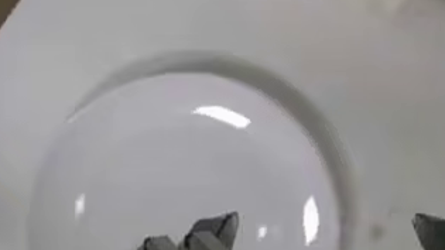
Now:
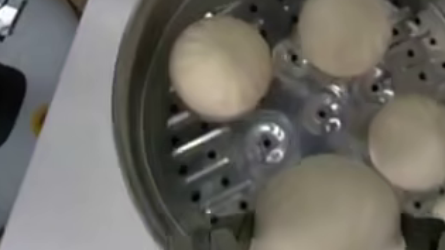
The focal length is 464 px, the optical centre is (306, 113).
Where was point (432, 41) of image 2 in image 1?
out of view
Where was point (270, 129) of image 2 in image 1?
out of view
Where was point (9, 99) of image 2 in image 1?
out of view
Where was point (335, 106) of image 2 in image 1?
out of view
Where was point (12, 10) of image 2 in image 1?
out of view
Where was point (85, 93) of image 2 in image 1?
out of view
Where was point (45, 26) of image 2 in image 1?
out of view
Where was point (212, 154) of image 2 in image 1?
out of view
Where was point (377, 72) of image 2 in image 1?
out of view
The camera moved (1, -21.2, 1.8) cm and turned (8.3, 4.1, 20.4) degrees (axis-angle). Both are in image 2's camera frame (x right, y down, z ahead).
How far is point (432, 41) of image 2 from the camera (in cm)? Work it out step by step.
Match in image 1: out of view, so can't triangulate
Estimated depth ~ 40.1 cm
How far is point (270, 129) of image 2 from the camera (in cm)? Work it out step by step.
Match in image 1: out of view, so can't triangulate
Estimated depth ~ 36.7 cm
